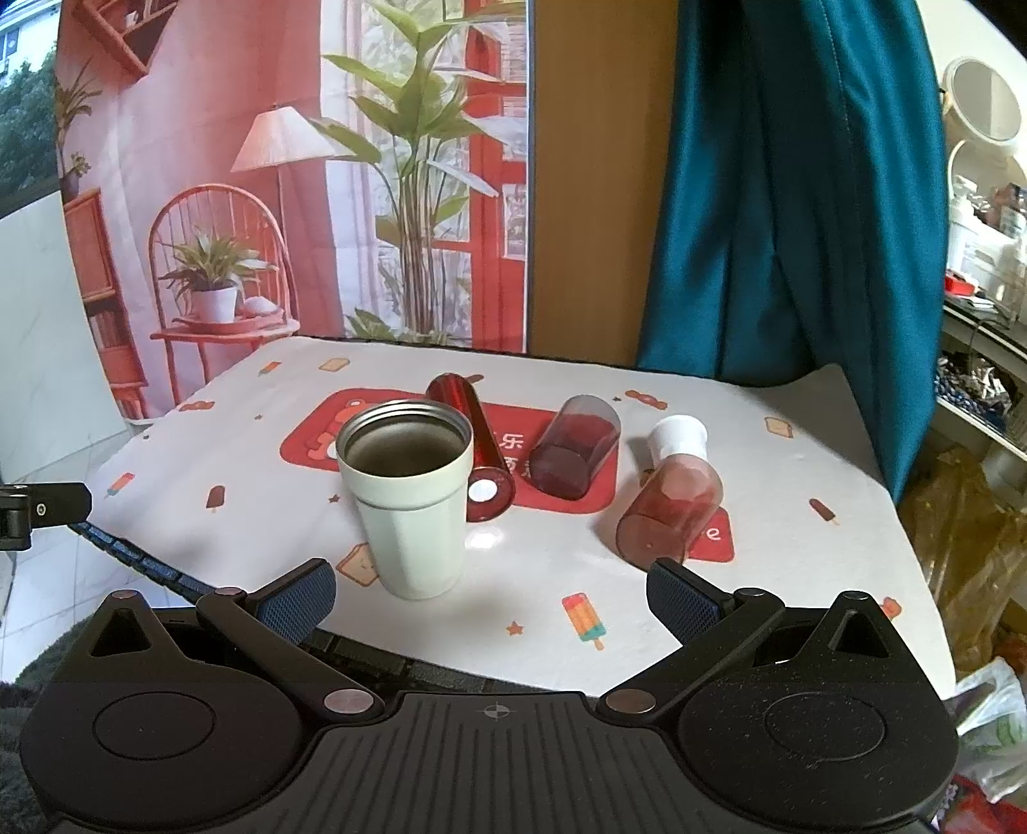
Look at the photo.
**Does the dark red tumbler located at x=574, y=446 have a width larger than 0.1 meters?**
no

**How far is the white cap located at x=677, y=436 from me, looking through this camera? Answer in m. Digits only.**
0.419

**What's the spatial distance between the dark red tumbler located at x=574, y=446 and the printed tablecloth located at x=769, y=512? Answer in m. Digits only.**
0.203

